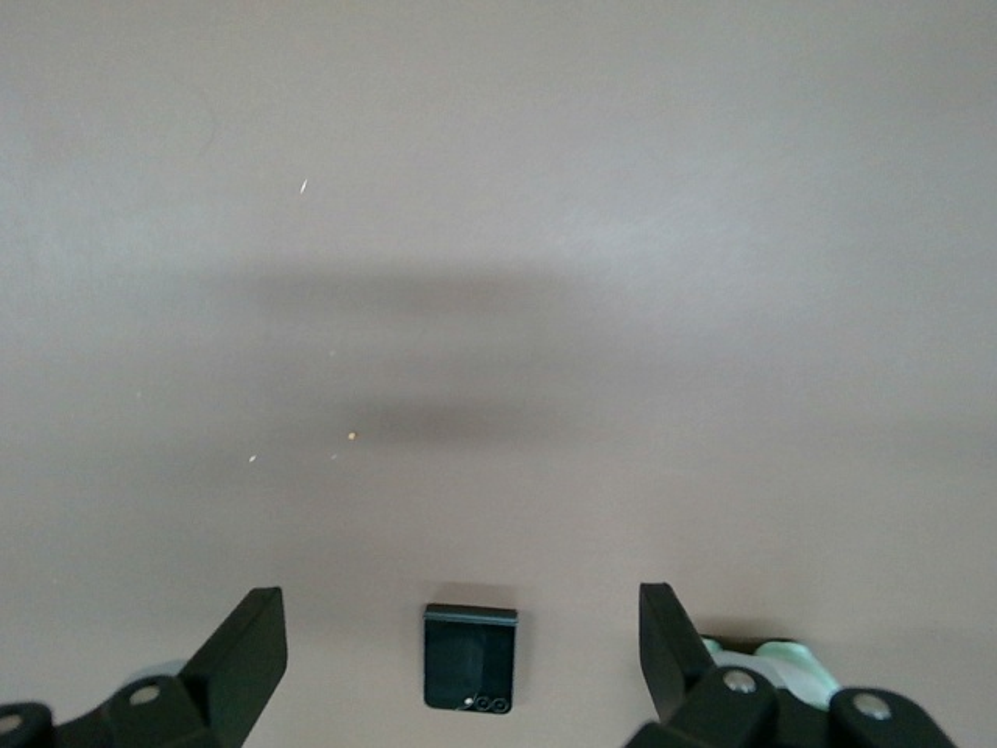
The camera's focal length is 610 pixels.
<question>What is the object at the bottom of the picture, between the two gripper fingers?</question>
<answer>a folded flip phone</answer>
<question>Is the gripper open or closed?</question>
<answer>The gripper is open.</answer>
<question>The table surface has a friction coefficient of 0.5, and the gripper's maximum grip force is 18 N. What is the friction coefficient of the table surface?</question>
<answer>The table surface has a friction coefficient of 0.5.</answer>
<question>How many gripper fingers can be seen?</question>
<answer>Two gripper fingers can be seen.</answer>
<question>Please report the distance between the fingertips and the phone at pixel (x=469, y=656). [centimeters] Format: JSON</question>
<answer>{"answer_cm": 33.2}</answer>
